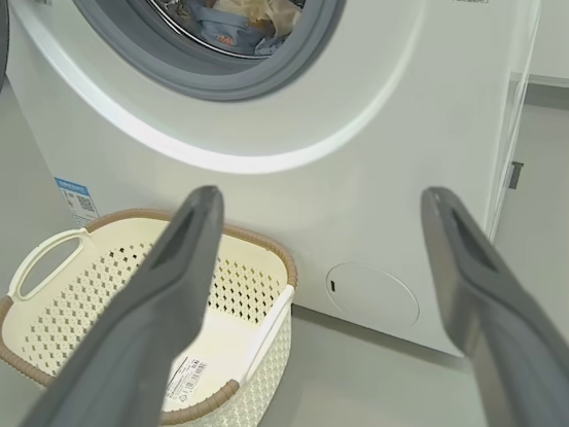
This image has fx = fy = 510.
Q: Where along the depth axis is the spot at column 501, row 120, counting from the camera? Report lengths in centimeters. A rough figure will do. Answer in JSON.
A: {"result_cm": 39}
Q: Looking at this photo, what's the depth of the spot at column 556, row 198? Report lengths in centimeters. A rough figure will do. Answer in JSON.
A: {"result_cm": 83}
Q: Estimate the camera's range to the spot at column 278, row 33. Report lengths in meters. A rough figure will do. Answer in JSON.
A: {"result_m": 0.63}
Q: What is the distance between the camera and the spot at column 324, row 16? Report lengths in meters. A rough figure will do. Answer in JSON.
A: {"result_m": 0.42}
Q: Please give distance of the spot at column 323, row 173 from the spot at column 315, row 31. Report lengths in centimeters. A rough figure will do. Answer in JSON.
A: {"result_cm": 14}
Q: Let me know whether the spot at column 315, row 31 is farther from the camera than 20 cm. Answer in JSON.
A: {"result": true}
